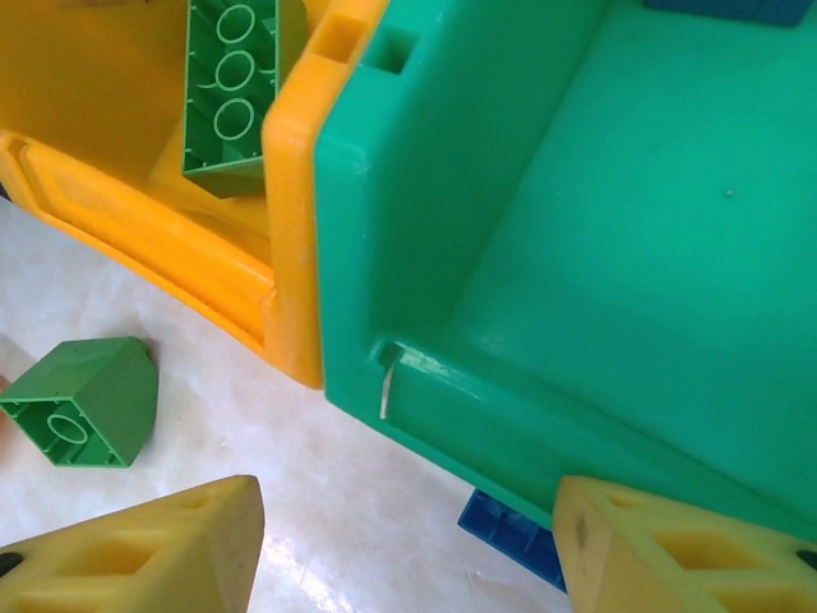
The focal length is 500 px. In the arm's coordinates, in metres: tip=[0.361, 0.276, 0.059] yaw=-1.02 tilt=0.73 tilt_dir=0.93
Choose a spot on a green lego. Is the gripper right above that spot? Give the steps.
Green lego: at (83, 402)
Spot straight below the gripper: (464, 476)
Offset right in the image ~ -0.105 m
Offset up in the image ~ 0.020 m
Image right, in the arm's axes = (cos(yaw), sin(yaw)) = (cos(-1.02), sin(-1.02)) = (0.523, -0.852)
Image up, in the arm's axes = (-sin(yaw), cos(yaw)) = (0.852, 0.523)
Move = offset right * image right + offset up * image up = -0.105 * (0.523, -0.852) + 0.020 * (0.852, 0.523) = (-0.038, 0.100) m
Target = tip + move = (0.361, 0.276) + (-0.038, 0.100) = (0.323, 0.376) m
Length of the move = sqrt((-0.038)**2 + 0.100**2) = 0.107 m
Lined up (within 0.02 m)? 0.107 >= 0.02, so no
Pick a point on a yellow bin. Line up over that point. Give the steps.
Yellow bin: at (92, 69)
Spot straight below the gripper: (464, 476)
Offset right in the image ~ -0.103 m
Offset up in the image ~ 0.119 m
Image right, in the arm's axes = (cos(yaw), sin(yaw)) = (cos(-1.02), sin(-1.02)) = (0.523, -0.852)
Image up, in the arm's axes = (-sin(yaw), cos(yaw)) = (0.852, 0.523)
Move = offset right * image right + offset up * image up = -0.103 * (0.523, -0.852) + 0.119 * (0.852, 0.523) = (0.048, 0.150) m
Target = tip + move = (0.361, 0.276) + (0.048, 0.150) = (0.409, 0.426) m
Length of the move = sqrt(0.048**2 + 0.150**2) = 0.157 m
Lined up to begin with (within 0.02 m)? 0.157 >= 0.02, so no
